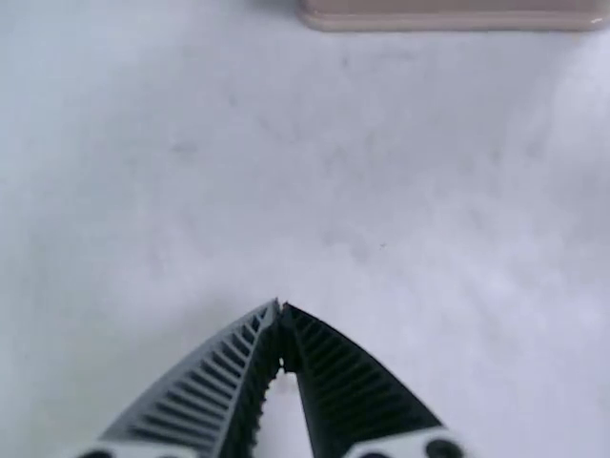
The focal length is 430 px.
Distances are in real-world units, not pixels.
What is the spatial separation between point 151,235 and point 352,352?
0.097 meters

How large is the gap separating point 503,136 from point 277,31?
0.110 meters

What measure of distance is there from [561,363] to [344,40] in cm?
14.7

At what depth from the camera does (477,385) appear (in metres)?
0.130

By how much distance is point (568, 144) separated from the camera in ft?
0.498

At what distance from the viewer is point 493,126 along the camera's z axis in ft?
0.520

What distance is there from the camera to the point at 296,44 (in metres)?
0.192

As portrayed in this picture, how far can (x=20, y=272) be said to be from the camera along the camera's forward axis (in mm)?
170

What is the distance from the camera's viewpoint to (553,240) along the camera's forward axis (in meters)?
0.142

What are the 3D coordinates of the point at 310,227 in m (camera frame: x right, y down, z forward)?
(0.002, -0.001, 0.159)

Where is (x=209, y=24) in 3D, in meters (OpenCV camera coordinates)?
(-0.044, -0.095, 0.201)

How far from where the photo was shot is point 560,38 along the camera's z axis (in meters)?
0.165

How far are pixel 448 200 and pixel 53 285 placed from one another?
15.1 cm

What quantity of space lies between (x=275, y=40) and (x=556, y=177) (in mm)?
129

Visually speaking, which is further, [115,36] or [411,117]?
[115,36]

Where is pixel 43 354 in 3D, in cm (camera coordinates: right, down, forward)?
(-9.5, 4.5, 15.7)

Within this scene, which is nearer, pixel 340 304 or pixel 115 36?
pixel 340 304

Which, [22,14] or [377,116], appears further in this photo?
[22,14]

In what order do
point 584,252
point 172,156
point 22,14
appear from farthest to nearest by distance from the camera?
point 22,14
point 172,156
point 584,252

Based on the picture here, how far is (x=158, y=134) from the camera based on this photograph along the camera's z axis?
7.20 inches

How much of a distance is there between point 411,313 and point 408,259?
18 mm

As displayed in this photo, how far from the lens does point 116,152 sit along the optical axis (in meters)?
0.183

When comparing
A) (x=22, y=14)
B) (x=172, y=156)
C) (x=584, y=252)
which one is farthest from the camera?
(x=22, y=14)
